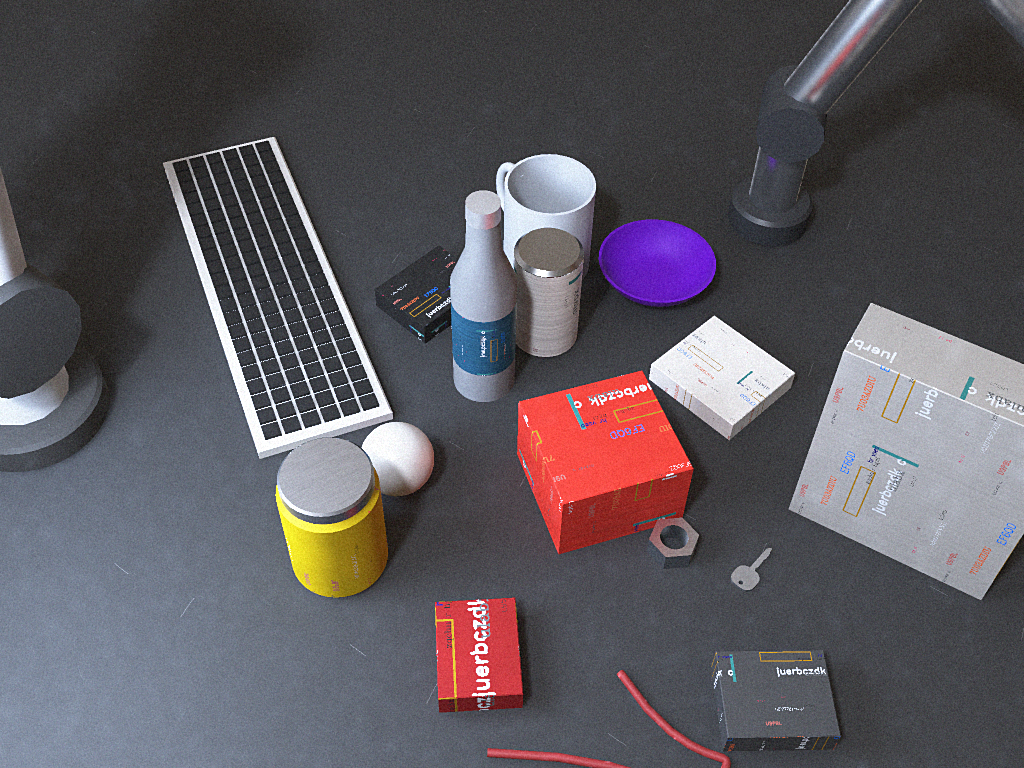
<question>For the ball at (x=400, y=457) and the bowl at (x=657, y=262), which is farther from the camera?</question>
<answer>The bowl, it's more distant.</answer>
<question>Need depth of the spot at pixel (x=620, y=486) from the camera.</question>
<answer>Close to 39.7 inches.</answer>
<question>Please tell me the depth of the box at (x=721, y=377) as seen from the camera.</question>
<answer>The camera is 45.6 inches from the box at (x=721, y=377).</answer>
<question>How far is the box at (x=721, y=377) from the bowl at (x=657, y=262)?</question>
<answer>roughly 7.2 inches</answer>
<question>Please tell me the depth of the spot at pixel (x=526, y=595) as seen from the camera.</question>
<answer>About 40.6 inches from the camera.</answer>
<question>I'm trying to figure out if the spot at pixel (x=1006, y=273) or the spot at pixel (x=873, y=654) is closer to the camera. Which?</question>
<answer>It's the spot at pixel (x=873, y=654).</answer>
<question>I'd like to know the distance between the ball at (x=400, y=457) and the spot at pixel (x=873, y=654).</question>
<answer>~17.0 inches</answer>
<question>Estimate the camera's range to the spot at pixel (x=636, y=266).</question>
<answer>Maybe 50.4 inches.</answer>
